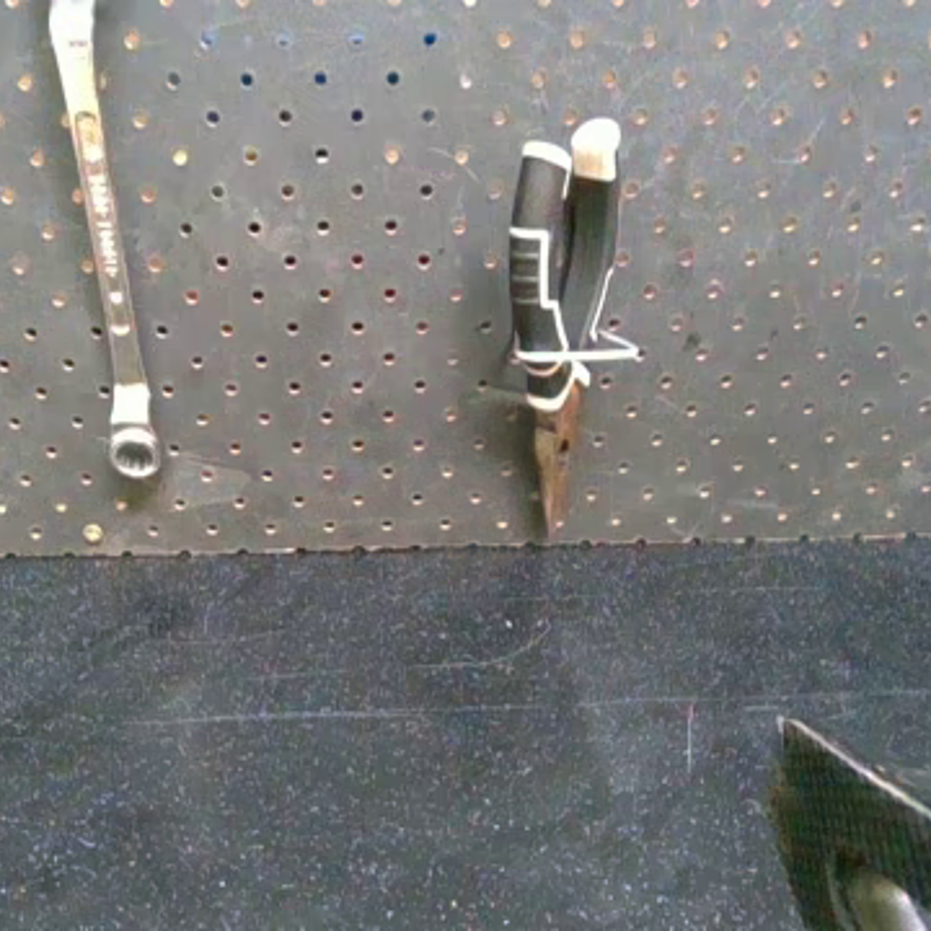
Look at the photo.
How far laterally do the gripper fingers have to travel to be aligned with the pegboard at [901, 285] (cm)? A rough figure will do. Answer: 21 cm to the right
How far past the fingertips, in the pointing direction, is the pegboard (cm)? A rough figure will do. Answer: Approx. 28 cm
